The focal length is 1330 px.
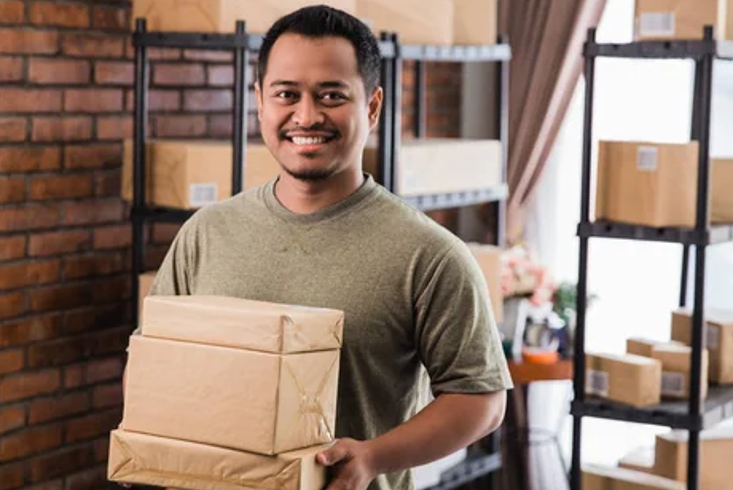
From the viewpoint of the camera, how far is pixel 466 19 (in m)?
4.13

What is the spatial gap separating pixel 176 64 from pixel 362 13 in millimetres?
548

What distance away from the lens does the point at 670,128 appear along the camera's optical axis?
4.66 m

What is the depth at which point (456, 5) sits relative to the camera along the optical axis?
4.11 m

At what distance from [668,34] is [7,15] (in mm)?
1679

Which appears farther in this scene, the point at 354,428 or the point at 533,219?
the point at 533,219

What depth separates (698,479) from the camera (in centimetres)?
364

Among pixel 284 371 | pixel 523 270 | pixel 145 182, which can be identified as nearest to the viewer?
pixel 284 371

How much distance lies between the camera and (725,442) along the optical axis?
387cm

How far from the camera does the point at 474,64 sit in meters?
5.13

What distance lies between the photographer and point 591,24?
472 cm

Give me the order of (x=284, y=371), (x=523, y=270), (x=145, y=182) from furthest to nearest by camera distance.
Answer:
(x=523, y=270) → (x=145, y=182) → (x=284, y=371)

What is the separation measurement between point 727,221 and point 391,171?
0.96 metres

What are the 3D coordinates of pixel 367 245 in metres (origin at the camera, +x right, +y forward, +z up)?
(0.00, 1.78, 0.00)

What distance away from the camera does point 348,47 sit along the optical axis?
181 cm

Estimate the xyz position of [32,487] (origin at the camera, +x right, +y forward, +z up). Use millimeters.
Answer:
(-842, 3374, -611)

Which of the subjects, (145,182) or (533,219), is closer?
(145,182)

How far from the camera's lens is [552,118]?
4.79 m

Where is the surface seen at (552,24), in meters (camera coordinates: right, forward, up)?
(0.67, 4.78, 0.80)

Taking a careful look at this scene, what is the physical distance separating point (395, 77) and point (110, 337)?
1057 mm

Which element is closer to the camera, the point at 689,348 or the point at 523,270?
the point at 689,348

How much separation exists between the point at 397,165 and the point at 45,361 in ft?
3.53

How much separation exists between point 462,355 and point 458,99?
3477 millimetres
